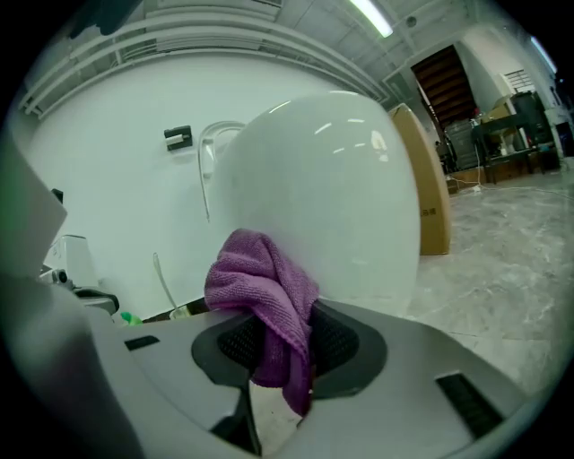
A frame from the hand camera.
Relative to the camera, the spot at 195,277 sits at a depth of 63.8 centimetres.
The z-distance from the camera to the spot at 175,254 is 60.7 centimetres.
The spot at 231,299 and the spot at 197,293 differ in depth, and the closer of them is the spot at 231,299.
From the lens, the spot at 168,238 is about 59.9 centimetres away.
